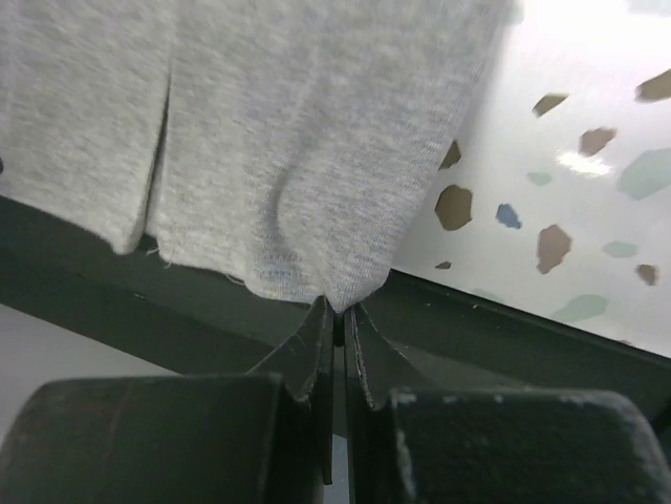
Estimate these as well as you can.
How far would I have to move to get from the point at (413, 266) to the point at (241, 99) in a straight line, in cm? Around 9.7 centimetres
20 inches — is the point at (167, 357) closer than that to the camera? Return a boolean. True
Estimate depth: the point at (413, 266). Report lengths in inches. Around 7.1 inches
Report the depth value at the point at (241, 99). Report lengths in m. Around 0.155 metres
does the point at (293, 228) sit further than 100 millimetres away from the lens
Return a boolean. True
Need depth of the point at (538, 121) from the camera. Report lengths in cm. Around 14.0 centimetres
